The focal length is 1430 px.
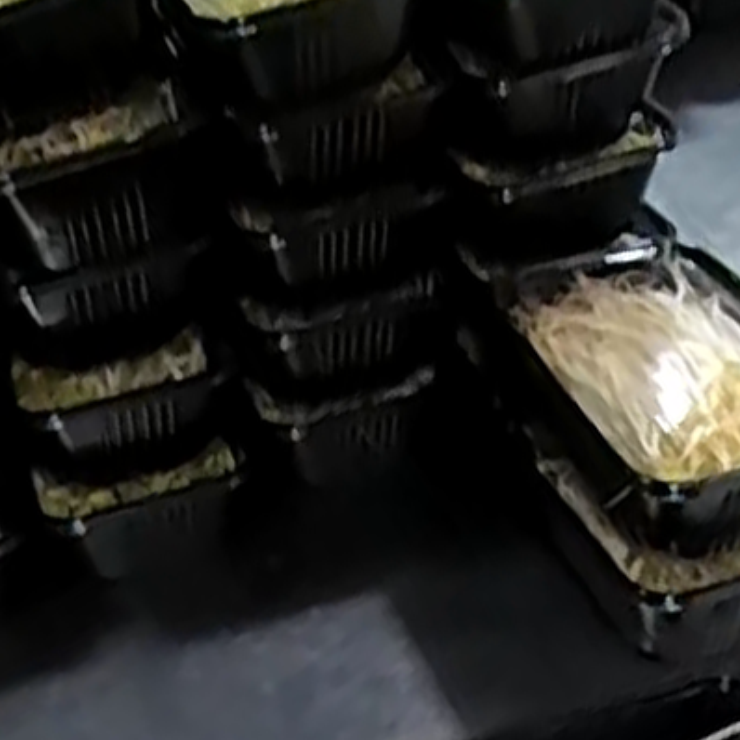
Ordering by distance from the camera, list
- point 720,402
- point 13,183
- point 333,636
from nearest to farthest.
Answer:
point 13,183 → point 720,402 → point 333,636

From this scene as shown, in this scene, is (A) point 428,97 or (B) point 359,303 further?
(B) point 359,303

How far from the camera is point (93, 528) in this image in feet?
2.329

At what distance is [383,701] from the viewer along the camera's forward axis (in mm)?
673

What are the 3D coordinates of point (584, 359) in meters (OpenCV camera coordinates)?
(0.099, -0.005, 0.673)

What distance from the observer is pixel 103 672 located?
702 mm

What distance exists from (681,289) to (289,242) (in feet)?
0.636

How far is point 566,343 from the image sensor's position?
0.681 meters

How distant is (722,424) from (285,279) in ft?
0.708

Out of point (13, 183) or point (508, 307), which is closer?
point (13, 183)

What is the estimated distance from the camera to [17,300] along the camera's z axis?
64.4cm

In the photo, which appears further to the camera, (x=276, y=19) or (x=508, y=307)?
(x=508, y=307)

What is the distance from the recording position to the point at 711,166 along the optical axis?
3.531ft

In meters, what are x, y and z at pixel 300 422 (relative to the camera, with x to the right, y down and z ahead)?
(-0.037, 0.028, 0.755)

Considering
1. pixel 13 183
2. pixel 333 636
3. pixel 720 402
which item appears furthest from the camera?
pixel 333 636

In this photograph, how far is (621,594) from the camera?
0.690 metres

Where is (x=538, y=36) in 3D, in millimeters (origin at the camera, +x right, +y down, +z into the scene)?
(77, -153, 656)

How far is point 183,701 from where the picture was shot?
68.0cm

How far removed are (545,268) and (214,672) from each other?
257 mm

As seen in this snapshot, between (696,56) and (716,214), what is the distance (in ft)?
1.213

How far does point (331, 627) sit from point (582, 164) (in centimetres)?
26.1

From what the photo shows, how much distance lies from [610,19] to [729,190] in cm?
41.1

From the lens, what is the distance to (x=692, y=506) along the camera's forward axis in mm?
621
